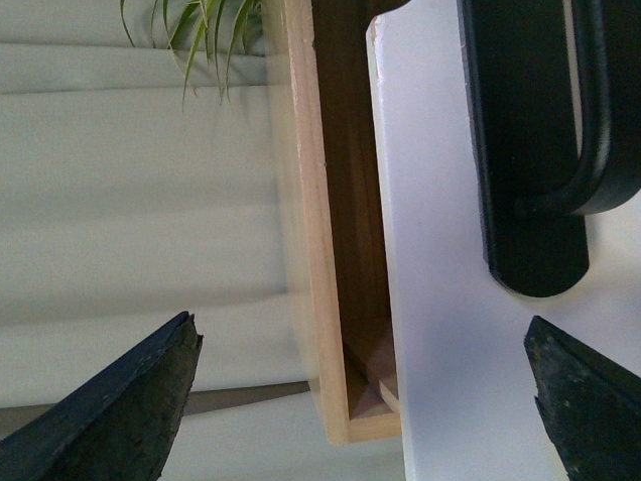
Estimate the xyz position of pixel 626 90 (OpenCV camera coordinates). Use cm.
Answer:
(5.9, -2.9, 7.8)

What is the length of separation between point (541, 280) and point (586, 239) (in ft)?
0.058

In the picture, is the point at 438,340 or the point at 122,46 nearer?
the point at 438,340

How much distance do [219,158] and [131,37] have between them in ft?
0.510

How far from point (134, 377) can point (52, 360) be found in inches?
16.30

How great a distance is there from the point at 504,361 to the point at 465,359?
0.45 inches

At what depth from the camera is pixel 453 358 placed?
0.360 feet

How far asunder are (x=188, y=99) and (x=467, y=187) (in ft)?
1.297

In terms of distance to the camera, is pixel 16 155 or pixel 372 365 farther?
pixel 16 155

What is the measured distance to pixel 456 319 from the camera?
4.33 inches

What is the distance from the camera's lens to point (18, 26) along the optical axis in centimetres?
42.1

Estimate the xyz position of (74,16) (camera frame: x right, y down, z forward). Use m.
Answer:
(-0.261, -0.237, 0.425)

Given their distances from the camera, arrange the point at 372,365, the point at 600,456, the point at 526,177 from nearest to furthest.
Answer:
the point at 600,456 → the point at 526,177 → the point at 372,365

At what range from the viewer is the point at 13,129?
413 mm

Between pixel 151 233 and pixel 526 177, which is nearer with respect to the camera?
pixel 526 177

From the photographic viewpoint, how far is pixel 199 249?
0.458 metres

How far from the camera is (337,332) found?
192mm

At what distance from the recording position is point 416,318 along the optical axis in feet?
0.359

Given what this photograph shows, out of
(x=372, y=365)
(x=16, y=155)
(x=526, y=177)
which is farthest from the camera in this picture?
(x=16, y=155)

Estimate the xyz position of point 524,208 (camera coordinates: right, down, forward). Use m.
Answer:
(0.053, -0.008, 0.104)

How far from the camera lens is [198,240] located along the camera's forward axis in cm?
45.9

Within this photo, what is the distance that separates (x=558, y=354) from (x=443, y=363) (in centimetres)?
3.1

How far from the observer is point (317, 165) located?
0.180 metres
